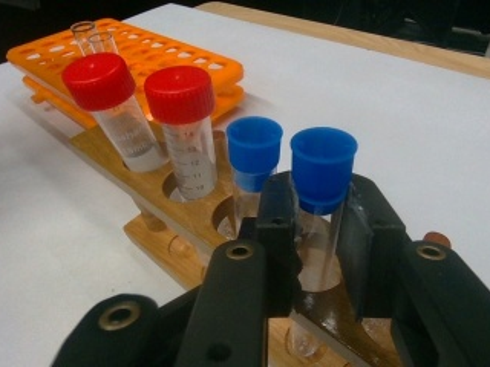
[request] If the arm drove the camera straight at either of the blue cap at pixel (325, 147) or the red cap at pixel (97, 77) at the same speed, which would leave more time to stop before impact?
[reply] The red cap.
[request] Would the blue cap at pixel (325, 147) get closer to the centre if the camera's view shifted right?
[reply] Yes.
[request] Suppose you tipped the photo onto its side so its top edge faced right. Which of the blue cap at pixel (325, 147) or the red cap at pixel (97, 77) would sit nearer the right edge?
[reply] The red cap.
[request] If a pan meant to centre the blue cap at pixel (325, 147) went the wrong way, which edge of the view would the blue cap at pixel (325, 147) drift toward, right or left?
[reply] Right.
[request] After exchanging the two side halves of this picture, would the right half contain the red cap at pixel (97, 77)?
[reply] Yes.
